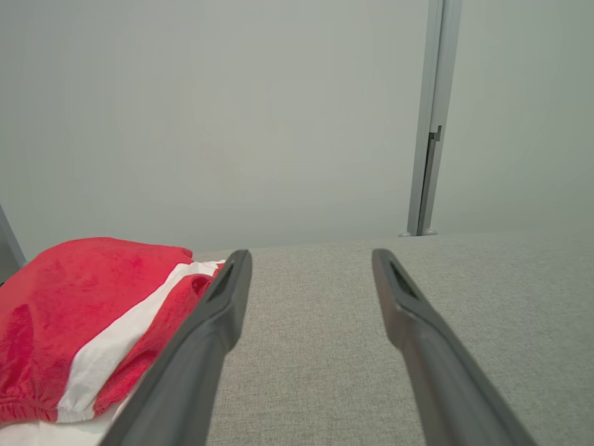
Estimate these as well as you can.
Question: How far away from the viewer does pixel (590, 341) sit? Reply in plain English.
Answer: I'd say 243 mm.

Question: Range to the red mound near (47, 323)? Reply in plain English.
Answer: About 219 mm.

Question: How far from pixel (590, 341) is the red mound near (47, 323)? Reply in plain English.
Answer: About 431 mm, straight-line.

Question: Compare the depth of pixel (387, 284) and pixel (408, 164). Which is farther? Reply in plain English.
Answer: Pixel (408, 164) is the farther one.

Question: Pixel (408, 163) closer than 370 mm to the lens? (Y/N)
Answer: N

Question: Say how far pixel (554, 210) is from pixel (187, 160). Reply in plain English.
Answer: Straight line: 927 mm.

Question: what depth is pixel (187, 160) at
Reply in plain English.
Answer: Roughly 669 mm.

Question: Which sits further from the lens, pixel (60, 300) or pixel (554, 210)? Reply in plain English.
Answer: Pixel (554, 210).

